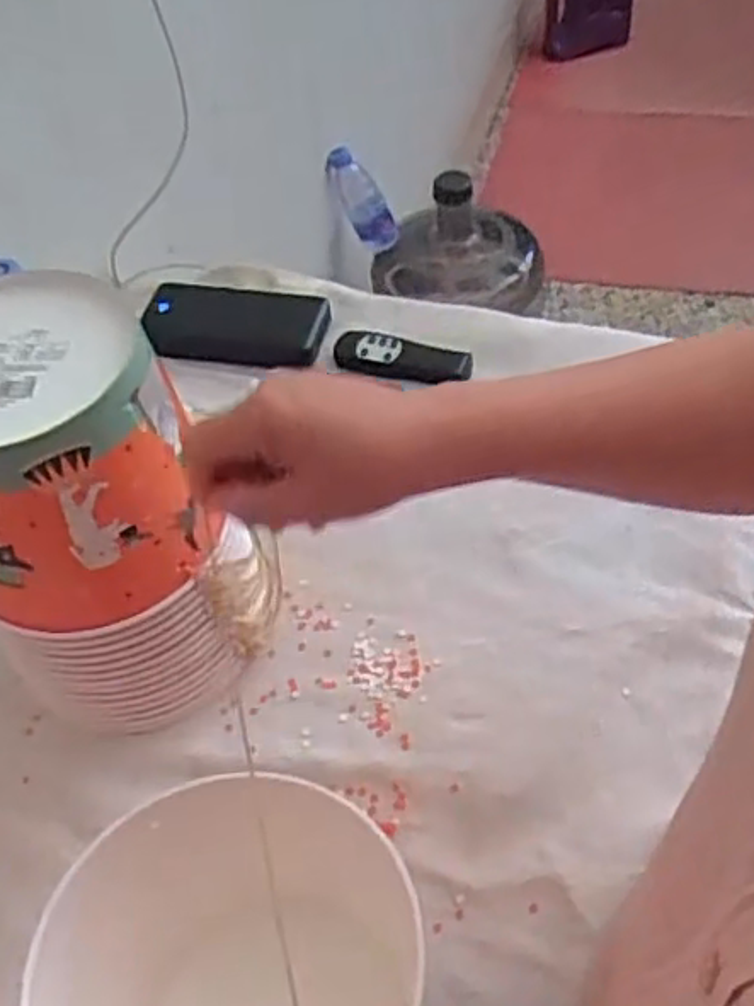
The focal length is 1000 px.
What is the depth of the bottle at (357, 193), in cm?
147.1
